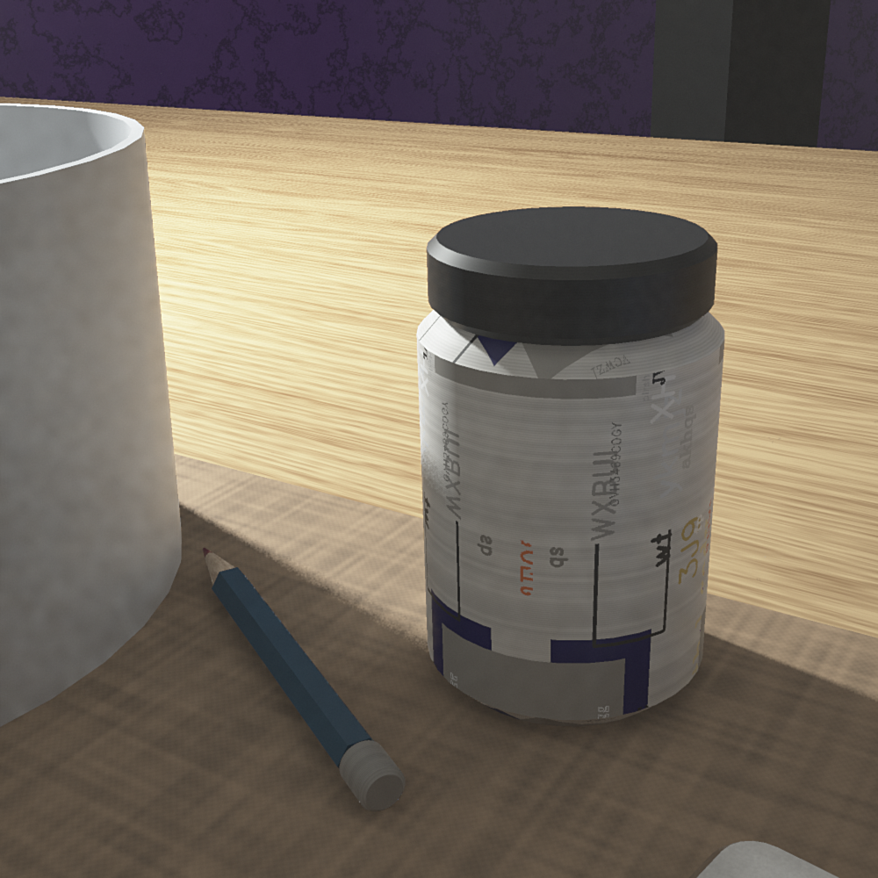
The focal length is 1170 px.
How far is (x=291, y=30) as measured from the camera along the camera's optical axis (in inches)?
102.02

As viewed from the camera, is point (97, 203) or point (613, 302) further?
point (97, 203)

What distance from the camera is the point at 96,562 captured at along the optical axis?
27.0 cm

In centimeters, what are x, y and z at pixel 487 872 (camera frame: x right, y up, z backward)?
(0.9, -7.8, -21.2)

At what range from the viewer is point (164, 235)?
2.351 feet

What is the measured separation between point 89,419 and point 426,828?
11.5 cm

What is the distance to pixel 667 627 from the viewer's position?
0.794 ft

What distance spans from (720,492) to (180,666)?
0.566 ft

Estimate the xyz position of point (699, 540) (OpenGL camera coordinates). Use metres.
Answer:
(0.054, -0.021, -0.242)

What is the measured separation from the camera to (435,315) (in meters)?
0.241

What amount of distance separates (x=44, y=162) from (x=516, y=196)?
489 millimetres

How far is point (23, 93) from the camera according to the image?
92.75 inches

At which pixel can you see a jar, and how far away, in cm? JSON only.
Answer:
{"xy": [569, 457], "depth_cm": 22.1}

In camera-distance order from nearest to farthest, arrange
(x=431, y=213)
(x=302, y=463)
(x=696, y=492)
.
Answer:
1. (x=696, y=492)
2. (x=302, y=463)
3. (x=431, y=213)

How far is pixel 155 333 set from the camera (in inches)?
11.64

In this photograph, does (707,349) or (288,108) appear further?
(288,108)

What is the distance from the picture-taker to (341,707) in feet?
0.801

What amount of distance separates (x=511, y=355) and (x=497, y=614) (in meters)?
0.055
